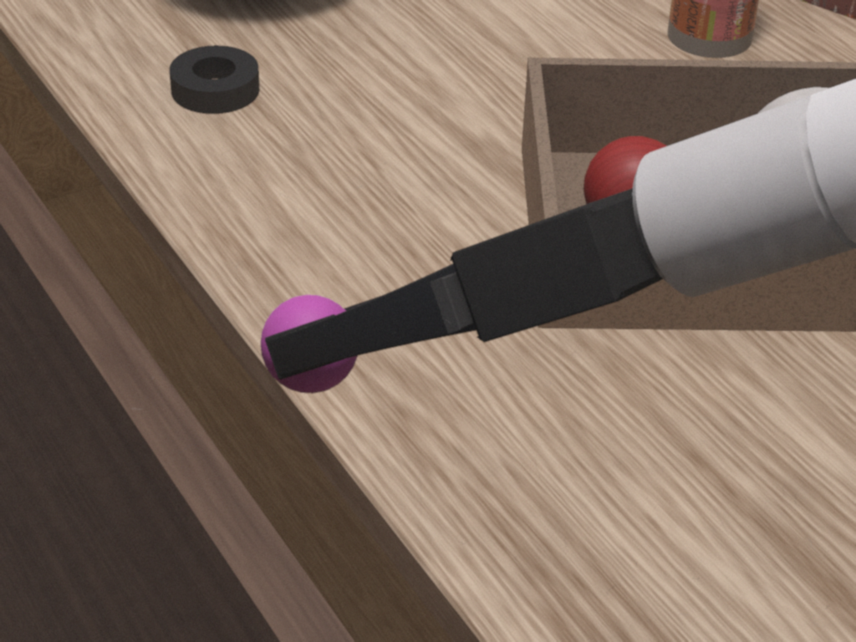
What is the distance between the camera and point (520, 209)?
1.163 meters

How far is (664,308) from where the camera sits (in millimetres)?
1057

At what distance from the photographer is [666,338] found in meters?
1.061

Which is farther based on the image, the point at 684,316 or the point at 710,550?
the point at 684,316

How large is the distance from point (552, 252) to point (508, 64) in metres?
0.761

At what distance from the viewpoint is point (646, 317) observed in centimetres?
106.1

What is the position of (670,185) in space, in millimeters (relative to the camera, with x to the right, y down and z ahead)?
(81, -45, 573)

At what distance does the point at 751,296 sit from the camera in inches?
41.39

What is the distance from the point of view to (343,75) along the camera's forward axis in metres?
1.291

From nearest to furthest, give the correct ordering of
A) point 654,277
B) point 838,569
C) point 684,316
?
point 654,277 → point 838,569 → point 684,316

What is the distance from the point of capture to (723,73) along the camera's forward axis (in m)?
1.173

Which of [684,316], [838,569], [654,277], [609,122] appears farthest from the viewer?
[609,122]

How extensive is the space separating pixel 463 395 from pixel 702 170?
0.464 m

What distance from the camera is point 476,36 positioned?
4.399ft

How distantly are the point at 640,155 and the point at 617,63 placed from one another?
0.102 m

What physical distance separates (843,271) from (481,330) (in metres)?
0.510

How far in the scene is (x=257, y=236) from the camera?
113.2 centimetres

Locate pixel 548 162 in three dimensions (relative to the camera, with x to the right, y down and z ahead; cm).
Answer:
(7.6, -9.9, 107.4)

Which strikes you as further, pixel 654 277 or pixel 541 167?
pixel 541 167

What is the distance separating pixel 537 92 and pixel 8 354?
19.09 inches

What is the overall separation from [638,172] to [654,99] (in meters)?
0.614

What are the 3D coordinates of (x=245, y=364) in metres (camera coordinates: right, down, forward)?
(-0.114, 0.027, 1.067)
